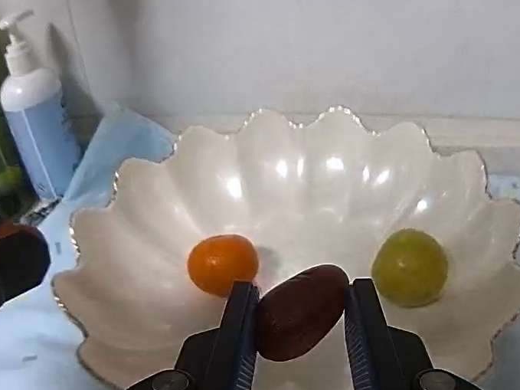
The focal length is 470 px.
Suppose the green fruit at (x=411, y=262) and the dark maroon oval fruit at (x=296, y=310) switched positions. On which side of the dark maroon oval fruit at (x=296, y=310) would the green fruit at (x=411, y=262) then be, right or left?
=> Left.
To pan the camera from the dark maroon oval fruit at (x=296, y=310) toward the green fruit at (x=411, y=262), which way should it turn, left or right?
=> Right.
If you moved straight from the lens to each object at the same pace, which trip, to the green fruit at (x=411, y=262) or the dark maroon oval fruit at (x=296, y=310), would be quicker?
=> The dark maroon oval fruit.
